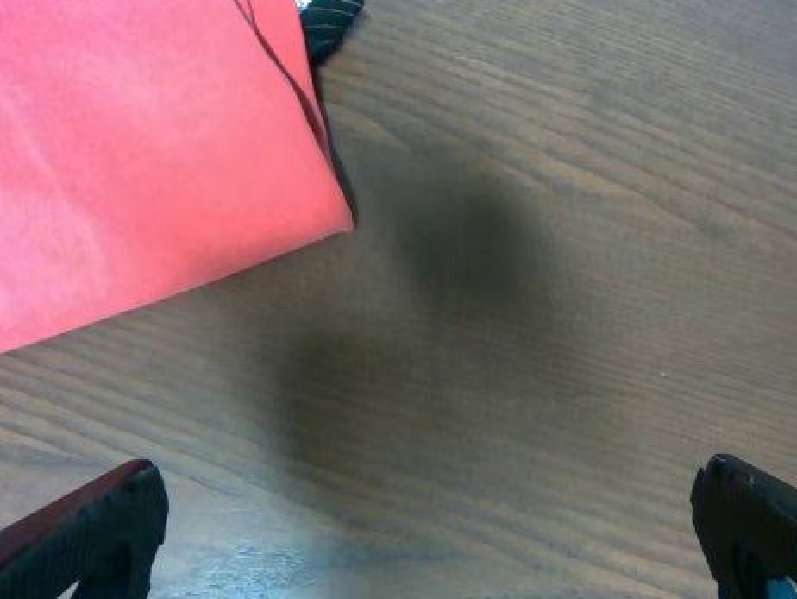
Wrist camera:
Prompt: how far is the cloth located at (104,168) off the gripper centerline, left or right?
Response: left by 125 millimetres

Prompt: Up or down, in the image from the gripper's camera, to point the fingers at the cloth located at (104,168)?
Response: up

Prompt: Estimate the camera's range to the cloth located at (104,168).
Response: 213 millimetres

